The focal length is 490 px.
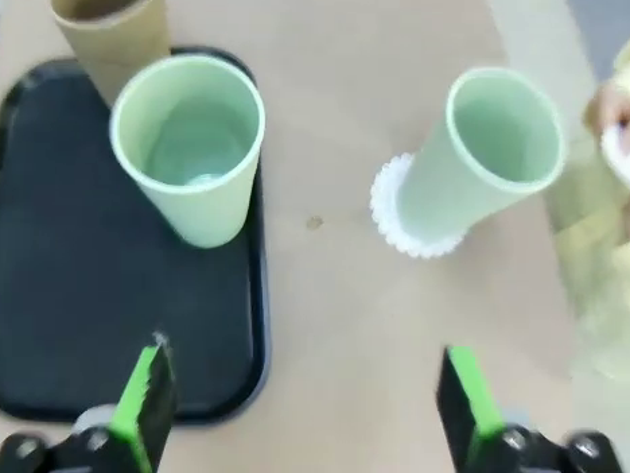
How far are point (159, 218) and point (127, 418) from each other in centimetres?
31.5

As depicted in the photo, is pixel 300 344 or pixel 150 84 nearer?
pixel 150 84

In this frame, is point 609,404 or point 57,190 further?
point 609,404

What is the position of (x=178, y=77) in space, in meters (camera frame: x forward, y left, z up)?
(0.276, 0.082, 0.096)

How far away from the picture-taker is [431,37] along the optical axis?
49.1cm

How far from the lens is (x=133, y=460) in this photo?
9.3 centimetres

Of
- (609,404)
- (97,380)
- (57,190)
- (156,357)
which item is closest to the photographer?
(156,357)

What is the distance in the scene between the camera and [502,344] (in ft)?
1.358

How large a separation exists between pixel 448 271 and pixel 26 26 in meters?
0.515

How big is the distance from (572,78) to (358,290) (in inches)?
64.77

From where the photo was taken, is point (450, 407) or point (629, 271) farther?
point (629, 271)

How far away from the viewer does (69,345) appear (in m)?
0.363

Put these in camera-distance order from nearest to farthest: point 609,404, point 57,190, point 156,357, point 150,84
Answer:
point 156,357 → point 150,84 → point 57,190 → point 609,404

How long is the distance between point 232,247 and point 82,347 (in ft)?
0.501

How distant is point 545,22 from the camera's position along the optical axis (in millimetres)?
1658

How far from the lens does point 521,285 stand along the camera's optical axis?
0.431m

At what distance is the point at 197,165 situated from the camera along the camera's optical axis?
0.384 m

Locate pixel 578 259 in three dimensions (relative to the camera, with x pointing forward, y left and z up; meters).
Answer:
(0.576, -0.346, -0.032)

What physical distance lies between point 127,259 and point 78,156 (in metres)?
0.111

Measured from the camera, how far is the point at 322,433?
0.376 metres

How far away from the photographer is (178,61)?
26.5 centimetres

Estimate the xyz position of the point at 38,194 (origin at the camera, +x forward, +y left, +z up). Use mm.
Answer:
(394, 252, 37)

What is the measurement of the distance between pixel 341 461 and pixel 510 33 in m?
1.715
